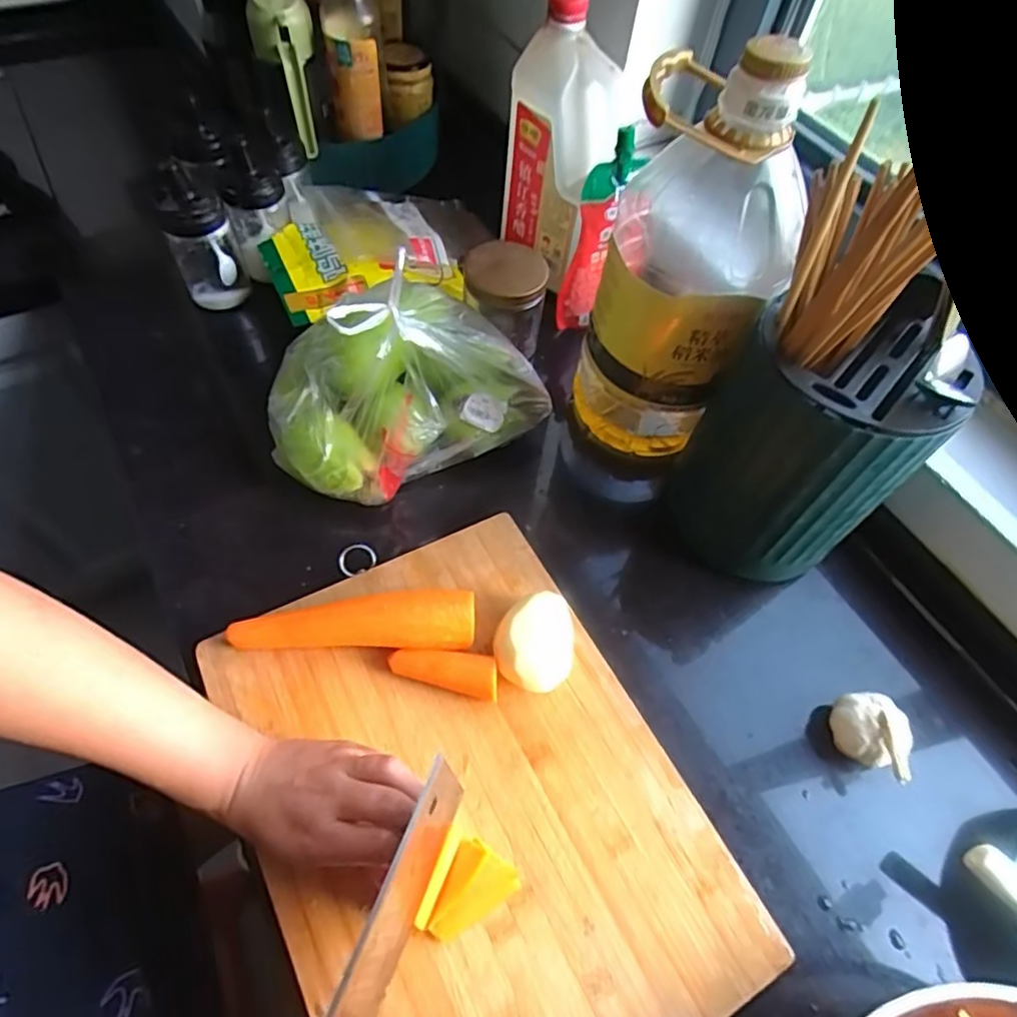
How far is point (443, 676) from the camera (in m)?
0.441
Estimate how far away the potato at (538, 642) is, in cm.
45.9
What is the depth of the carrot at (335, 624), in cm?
45.4
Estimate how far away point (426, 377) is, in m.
0.447
